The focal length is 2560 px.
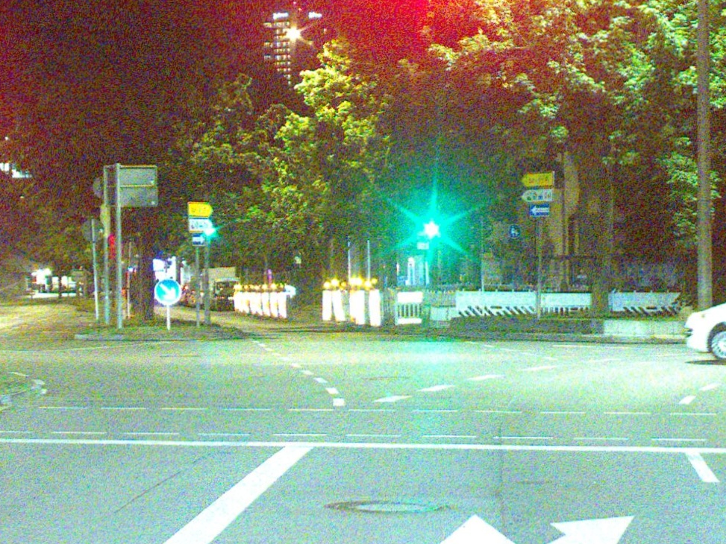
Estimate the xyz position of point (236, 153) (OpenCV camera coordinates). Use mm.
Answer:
(-3766, -3523, 76719)

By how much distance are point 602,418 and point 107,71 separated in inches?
1984

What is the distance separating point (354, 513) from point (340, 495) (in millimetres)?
1172

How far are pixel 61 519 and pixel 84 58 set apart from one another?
6154 cm

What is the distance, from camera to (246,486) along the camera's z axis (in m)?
18.6

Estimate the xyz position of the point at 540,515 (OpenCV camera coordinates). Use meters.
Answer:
(1.15, 1.56, 16.50)

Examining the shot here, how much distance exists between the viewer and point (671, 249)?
67.4 metres

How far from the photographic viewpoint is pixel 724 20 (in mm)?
55237

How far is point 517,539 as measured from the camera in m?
15.2

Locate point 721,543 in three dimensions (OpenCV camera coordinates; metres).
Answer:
(2.10, 1.58, 14.93)

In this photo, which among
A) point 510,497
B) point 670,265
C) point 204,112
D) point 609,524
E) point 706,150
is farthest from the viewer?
point 204,112

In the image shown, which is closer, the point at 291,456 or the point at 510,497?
the point at 510,497

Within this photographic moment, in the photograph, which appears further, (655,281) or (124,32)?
(124,32)

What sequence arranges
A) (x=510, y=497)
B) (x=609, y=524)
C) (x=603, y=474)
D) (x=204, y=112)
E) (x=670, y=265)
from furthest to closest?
(x=204, y=112) → (x=670, y=265) → (x=603, y=474) → (x=510, y=497) → (x=609, y=524)

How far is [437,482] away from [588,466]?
2.36 meters

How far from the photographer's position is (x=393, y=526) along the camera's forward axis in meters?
15.8

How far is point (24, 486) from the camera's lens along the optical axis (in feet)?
60.5

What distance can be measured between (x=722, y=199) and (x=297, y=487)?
3787cm

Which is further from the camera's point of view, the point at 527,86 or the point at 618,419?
the point at 527,86

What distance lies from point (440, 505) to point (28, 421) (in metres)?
10.1

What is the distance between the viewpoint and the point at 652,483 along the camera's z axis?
19.0 m

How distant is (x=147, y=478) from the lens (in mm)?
19316

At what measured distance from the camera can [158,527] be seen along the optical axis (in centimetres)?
1555
